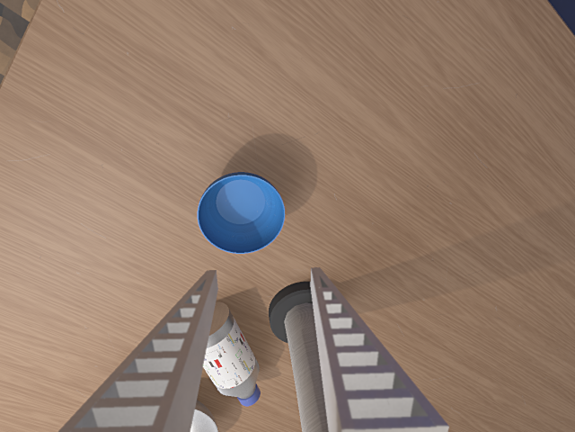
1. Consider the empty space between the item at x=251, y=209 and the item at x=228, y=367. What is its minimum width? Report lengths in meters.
0.087
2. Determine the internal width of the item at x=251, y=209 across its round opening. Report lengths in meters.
0.085
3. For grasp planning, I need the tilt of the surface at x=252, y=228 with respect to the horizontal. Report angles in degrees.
46
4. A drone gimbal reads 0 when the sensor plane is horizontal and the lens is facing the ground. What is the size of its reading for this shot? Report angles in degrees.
27
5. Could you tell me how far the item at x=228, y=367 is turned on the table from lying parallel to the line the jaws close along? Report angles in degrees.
72
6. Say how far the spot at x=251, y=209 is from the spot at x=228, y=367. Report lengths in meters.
0.190
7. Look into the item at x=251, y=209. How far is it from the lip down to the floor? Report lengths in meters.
0.034
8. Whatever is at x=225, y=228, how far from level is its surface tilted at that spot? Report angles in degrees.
49
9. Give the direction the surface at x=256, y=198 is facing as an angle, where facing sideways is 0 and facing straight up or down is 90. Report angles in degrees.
90
